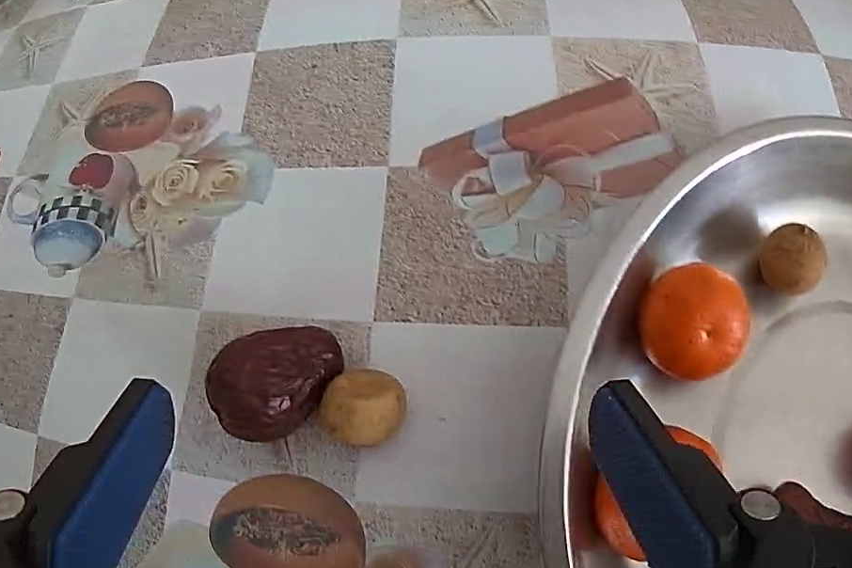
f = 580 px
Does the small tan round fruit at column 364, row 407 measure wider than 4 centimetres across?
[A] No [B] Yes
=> A
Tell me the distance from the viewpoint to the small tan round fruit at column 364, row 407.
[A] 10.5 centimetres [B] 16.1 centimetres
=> B
